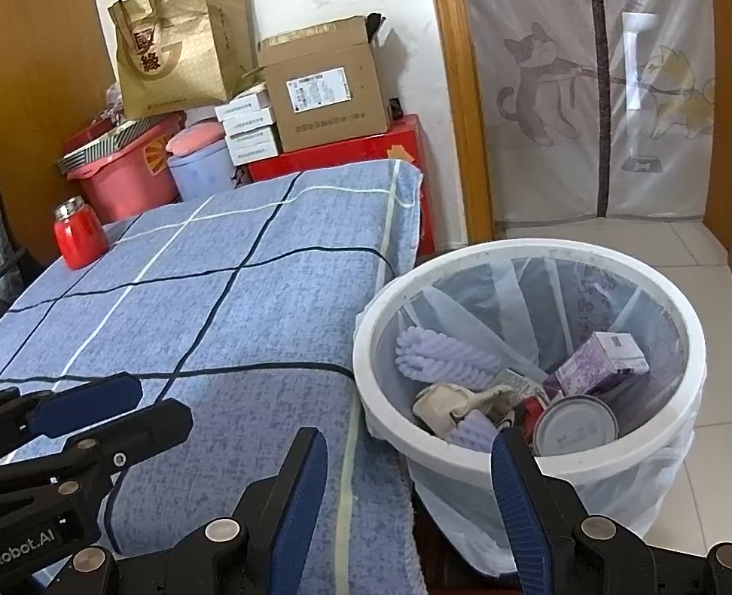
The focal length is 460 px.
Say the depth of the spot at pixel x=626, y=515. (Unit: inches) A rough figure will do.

9 inches

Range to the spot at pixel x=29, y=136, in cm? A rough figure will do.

86 centimeters

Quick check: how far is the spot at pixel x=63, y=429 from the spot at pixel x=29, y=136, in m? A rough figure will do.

1.07 meters

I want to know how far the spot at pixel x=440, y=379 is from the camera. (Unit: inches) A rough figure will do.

13 inches

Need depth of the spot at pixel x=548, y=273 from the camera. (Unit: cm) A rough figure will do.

39 centimeters

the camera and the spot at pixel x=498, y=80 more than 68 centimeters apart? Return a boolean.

True

